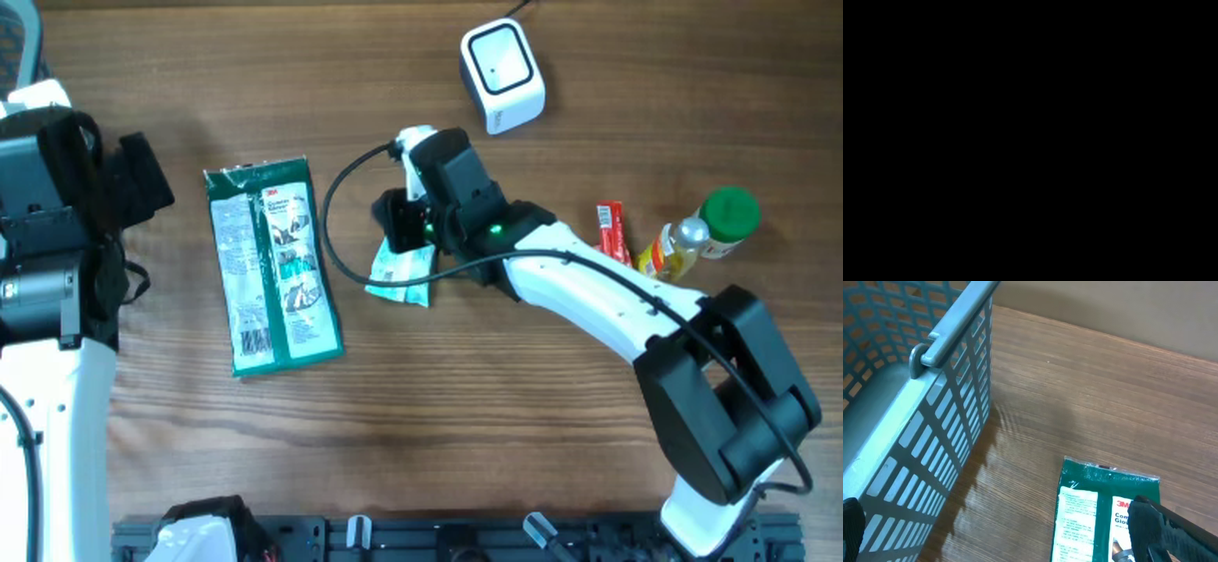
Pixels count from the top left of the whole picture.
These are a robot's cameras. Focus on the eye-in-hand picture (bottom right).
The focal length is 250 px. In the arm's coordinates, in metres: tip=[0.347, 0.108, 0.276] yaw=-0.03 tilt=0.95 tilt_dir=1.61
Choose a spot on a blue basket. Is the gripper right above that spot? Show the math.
Blue basket: pixel (864, 398)
Where the gripper would land: (1015, 544)
Offset right in the image ≈ -0.261 m
Offset up in the image ≈ 0.233 m
Image right, in the arm's axes = (cos(yaw), sin(yaw)) = (cos(-0.03), sin(-0.03)) = (1.000, -0.030)
Image up, in the arm's axes = (-sin(yaw), cos(yaw)) = (0.030, 1.000)
Move = offset right · image right + offset up · image up = -0.261 · (1.000, -0.030) + 0.233 · (0.030, 1.000) = (-0.254, 0.241) m
New position = tip + move = (0.347, 0.108) + (-0.254, 0.241) = (0.093, 0.349) m
Distance to move = √((-0.254)² + 0.241²) = 0.350 m
Lined up (within 0.02 m)? 0.350 ≥ 0.02, so no
